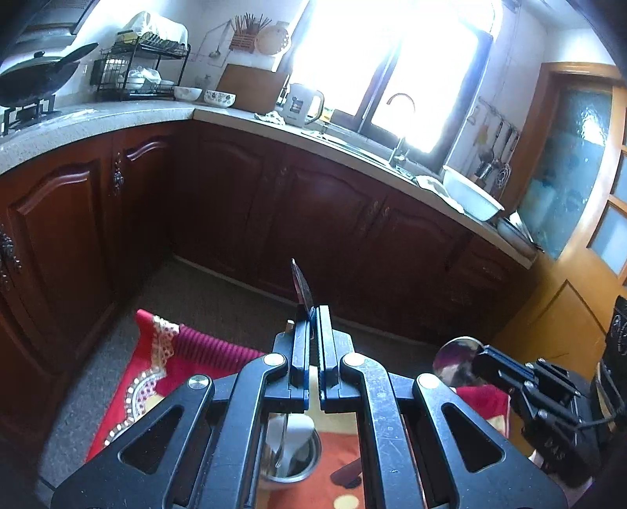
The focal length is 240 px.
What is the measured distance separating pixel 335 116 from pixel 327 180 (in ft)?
2.255

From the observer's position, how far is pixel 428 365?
115.1cm

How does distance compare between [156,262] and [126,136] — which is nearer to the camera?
[126,136]

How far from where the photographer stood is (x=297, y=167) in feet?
2.720

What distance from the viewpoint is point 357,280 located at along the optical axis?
3.475 ft

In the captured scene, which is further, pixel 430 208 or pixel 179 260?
pixel 179 260

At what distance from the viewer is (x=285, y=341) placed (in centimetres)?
9.6

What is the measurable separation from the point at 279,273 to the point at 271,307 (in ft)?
0.599

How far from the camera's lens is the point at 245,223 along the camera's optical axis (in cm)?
97.0

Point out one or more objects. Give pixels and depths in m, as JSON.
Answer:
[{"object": "steel utensil holder", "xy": [291, 449], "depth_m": 0.194}]

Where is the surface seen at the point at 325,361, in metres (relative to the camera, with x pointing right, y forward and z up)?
(0.006, 0.082, -0.039)

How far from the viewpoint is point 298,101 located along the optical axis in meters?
1.018

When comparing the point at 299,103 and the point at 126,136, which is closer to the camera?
the point at 126,136

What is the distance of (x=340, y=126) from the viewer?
1267 millimetres

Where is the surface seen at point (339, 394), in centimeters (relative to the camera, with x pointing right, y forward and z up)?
(1.0, 6.9, -4.5)

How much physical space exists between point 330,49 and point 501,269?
153.7 cm

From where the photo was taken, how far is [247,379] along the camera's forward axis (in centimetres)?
6.8

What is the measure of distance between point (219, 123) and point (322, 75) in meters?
0.815
